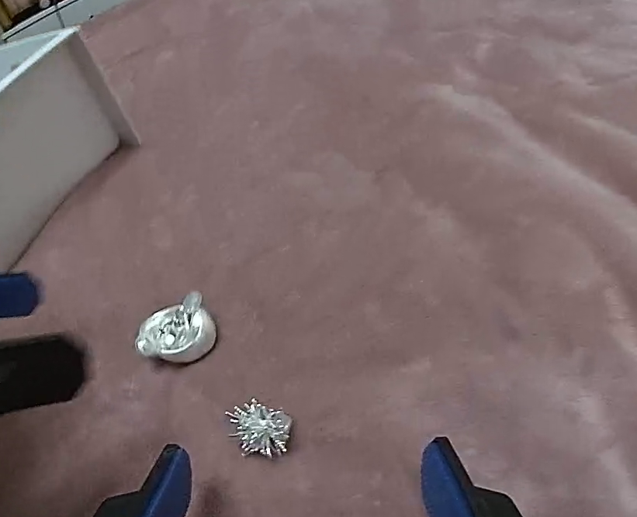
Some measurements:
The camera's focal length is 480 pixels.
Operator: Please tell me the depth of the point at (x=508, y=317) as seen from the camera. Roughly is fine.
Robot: Maybe 15 centimetres.
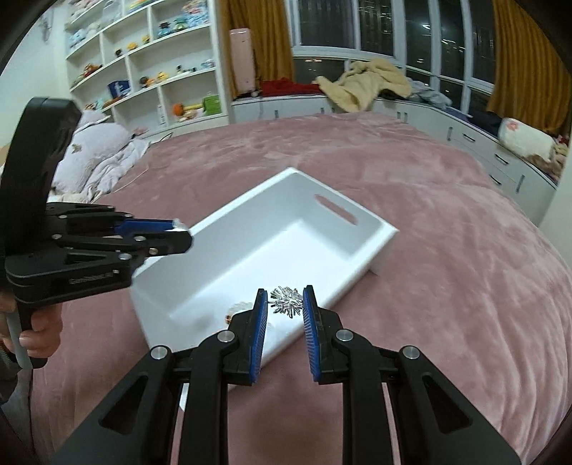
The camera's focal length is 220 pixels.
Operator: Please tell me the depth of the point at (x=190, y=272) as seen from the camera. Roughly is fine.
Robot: Maybe 28 centimetres.
